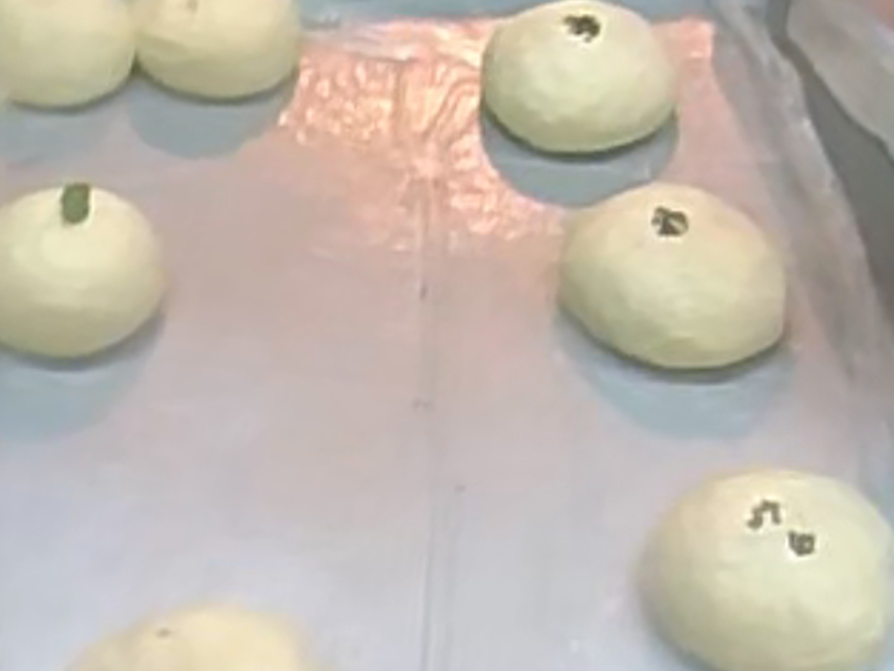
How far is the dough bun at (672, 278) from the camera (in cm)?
68.6
